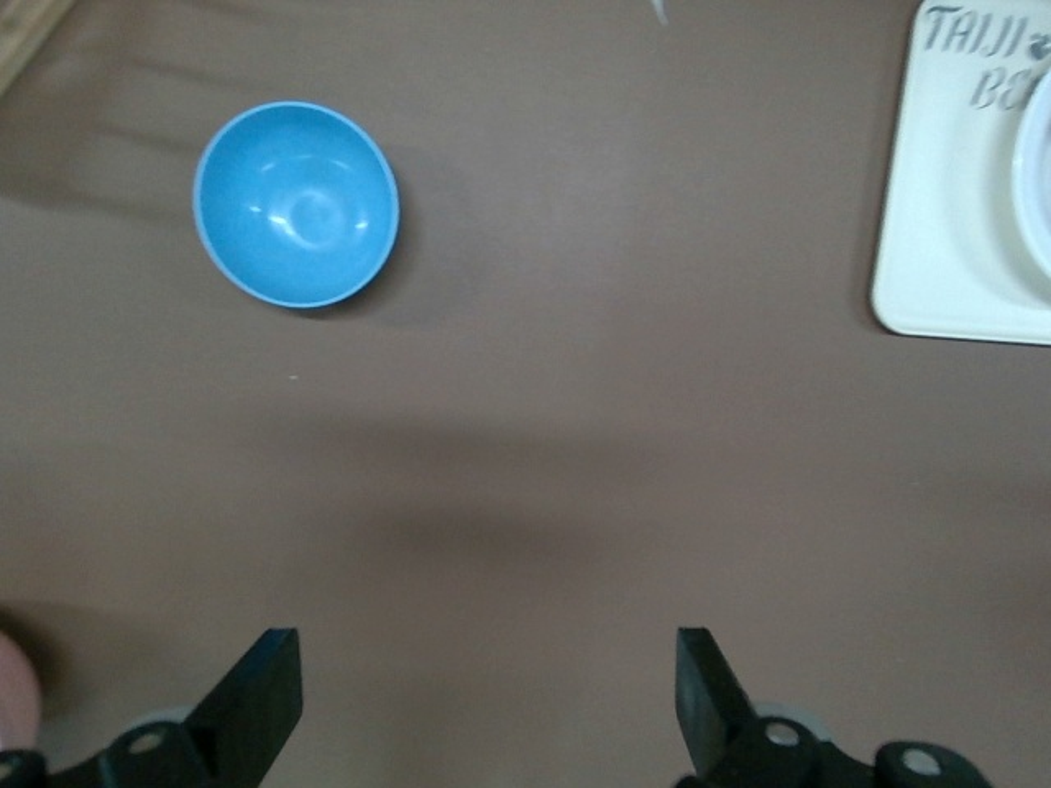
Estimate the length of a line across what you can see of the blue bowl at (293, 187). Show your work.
Physical size ≈ 13.6 cm
Edge pixels: (296, 102), (296, 307)
Size in the image = 307 - 102 = 205 px
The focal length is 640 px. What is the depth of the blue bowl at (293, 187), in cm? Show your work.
Distance = focal length * physical size / size in the image = 640 * 13.6 / 205 = 42.5 cm
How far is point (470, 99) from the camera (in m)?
0.47
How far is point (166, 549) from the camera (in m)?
0.51
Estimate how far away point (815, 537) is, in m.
0.54
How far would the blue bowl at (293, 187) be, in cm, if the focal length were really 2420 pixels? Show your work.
Distance = focal length * physical size / size in the image = 2420 * 13.6 / 205 = 160.5 cm
